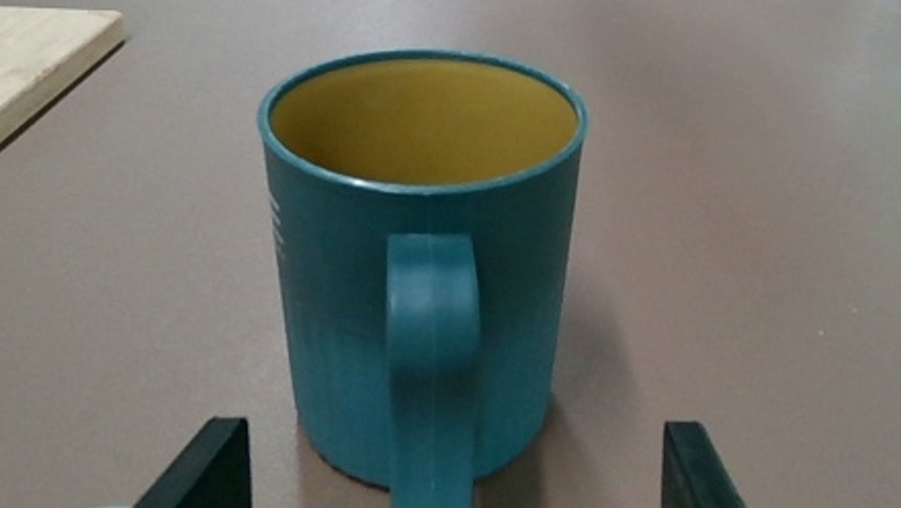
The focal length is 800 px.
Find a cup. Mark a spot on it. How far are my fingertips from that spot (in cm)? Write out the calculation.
Where the fingertips would meet: at (458, 441), depth ≈ 16.4 cm
Cup: at (422, 168), depth ≈ 24.1 cm
Ahead = object depth - fingertip depth = 24.1 - 16.4 = 7.7 cm
Right of the fingertips ≈ -1.6 cm
Down from the fingertips ≈ -5.4 cm
Straight-line distance = sqrt(ahead^2 + right^2 + down^2) = sqrt(7.7^2 + (-1.6)^2 + (-5.4)^2) = 9.5 cm
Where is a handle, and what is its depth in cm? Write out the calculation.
Location: (431, 267)
Edge pixels: (392, 391), (474, 391)
Size in pixels = 474 - 392 = 82 px
Physical size ≈ 1.6 cm
Distance from the camera = focal length * physical size / size in pixels = 800 * 1.6 / 82 = 15.6 cm
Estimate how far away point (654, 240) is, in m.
0.324
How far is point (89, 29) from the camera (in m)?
0.452
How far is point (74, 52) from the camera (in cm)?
42.4
